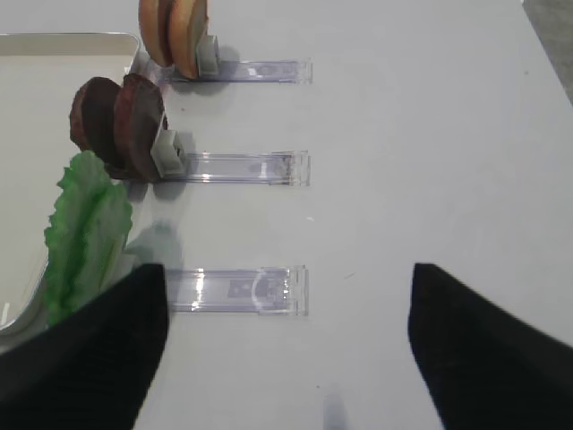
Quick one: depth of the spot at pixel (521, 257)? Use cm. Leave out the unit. 34
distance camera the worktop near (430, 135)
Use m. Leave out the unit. 0.42
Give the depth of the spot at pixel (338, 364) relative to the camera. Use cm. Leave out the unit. 29
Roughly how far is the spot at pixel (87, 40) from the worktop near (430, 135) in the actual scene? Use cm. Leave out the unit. 37
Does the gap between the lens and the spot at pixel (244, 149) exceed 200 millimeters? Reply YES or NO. YES
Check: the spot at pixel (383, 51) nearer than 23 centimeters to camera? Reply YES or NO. NO
